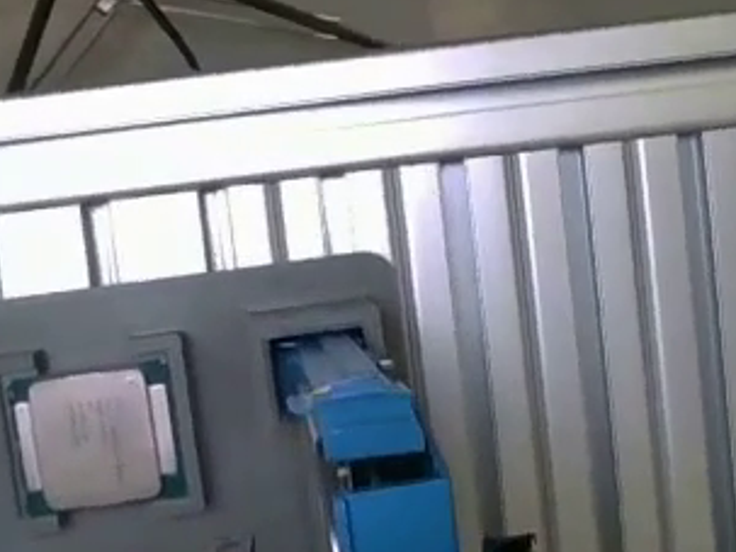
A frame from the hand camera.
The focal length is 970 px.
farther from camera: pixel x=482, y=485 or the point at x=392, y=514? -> pixel x=482, y=485
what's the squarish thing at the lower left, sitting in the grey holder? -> a computer processor (CPU)
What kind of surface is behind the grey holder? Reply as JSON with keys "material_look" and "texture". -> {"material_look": "silvery metal", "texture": "parallel grooves"}
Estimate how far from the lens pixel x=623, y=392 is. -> 33.5 centimeters
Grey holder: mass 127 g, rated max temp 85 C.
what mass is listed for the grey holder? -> 127 g
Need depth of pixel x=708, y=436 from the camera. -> 34.0 centimeters
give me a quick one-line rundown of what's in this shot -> A grey holder with a CPU in one slot and a blue gripper-like part reaching into another, on a grooved silvery metal surface.
